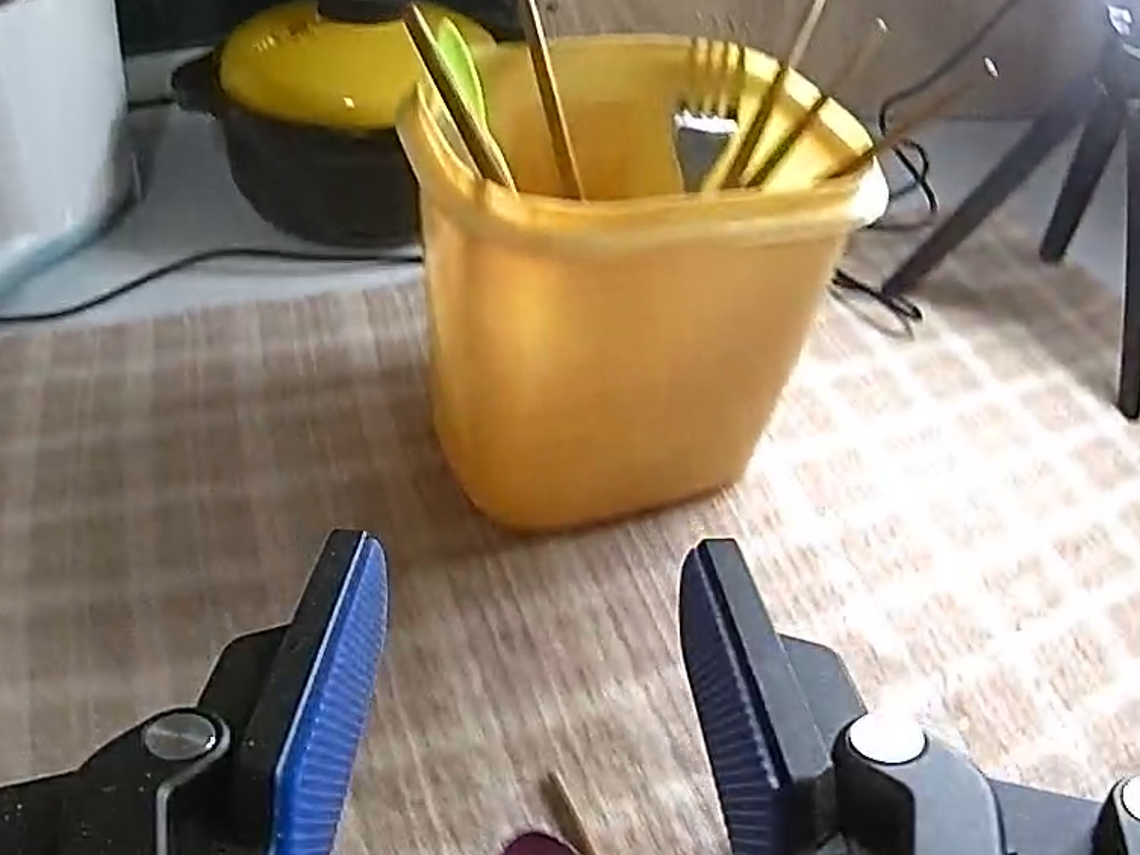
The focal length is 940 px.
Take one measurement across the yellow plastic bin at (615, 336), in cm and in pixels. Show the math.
Physical size ≈ 17.1 cm
Edge pixels: (627, 36), (682, 499)
Apparent size = √((682 - 627)² + (499 - 36)²) = 466 px
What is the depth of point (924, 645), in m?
0.301
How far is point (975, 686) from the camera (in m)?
0.286
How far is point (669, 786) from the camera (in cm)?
25.7
